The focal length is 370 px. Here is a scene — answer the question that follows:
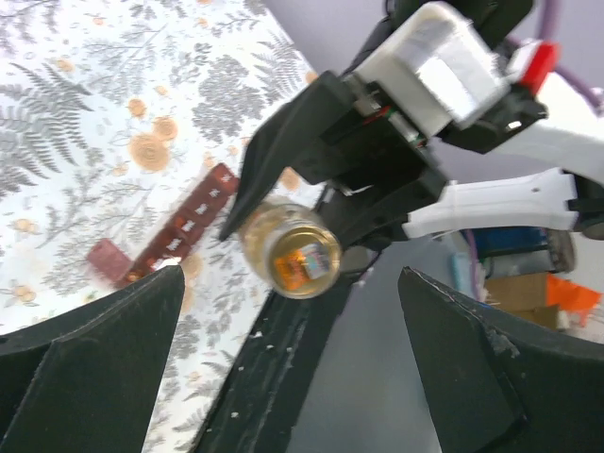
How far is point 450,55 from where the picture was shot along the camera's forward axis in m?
0.15

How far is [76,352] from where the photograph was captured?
0.252ft

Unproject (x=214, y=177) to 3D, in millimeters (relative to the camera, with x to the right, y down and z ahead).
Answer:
(-100, -65, 463)

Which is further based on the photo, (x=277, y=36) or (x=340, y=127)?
(x=277, y=36)

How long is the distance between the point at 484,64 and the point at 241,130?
42.5 centimetres

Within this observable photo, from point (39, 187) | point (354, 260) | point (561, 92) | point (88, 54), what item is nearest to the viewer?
point (561, 92)

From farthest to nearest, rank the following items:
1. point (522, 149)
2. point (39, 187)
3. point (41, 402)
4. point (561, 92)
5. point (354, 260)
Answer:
point (354, 260) → point (39, 187) → point (522, 149) → point (561, 92) → point (41, 402)

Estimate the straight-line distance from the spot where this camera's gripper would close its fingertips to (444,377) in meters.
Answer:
0.07

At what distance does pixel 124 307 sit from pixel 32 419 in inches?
1.40

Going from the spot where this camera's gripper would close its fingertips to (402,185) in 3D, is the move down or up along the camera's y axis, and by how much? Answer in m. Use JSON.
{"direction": "up", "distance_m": 0.044}

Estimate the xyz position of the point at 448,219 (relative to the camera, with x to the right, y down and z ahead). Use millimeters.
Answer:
(200, -14, 479)

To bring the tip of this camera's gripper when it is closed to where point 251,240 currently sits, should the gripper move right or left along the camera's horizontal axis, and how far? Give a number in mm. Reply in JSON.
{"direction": "left", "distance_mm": 24}

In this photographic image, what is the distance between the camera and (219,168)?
0.47m

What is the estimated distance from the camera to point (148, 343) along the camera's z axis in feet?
0.37

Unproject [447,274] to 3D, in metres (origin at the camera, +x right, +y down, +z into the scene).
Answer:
(0.367, 0.106, 0.884)

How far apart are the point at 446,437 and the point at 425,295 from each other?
1.59 inches

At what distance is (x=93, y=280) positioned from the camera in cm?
36.8

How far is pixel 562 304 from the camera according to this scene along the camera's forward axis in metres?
2.02

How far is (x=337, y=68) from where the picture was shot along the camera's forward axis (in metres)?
0.70

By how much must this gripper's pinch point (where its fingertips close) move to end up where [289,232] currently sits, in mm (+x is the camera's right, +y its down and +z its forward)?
(-1, -17, 33)

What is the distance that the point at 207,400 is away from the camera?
42.2 centimetres

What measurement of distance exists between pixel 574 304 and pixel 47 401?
99.10 inches

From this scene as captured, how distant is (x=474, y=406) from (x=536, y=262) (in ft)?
8.69

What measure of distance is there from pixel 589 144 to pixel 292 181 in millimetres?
376

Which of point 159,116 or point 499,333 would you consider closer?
point 499,333

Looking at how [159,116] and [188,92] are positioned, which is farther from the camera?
[188,92]

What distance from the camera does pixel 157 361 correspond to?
0.12 meters
